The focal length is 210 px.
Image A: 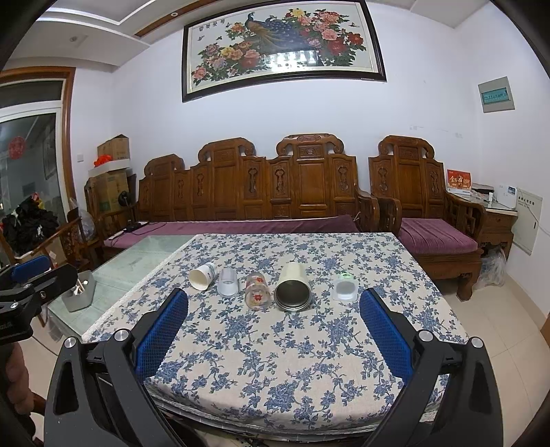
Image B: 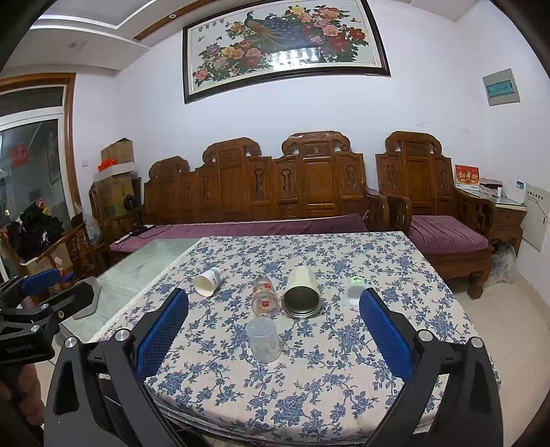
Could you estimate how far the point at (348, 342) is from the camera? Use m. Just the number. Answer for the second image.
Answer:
0.375
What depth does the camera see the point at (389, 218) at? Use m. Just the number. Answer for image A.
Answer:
1.052
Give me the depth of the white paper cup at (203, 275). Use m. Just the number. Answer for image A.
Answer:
0.592
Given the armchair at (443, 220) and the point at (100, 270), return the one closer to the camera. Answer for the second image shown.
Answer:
armchair at (443, 220)
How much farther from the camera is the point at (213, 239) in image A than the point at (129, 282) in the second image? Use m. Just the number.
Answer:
0.319
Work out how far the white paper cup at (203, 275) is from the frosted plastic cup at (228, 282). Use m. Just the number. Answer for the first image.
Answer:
0.079
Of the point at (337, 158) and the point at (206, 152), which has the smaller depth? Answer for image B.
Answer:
point at (337, 158)
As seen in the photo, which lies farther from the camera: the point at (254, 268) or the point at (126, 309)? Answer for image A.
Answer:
point at (254, 268)
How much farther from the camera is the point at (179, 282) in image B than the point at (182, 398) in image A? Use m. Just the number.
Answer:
0.394
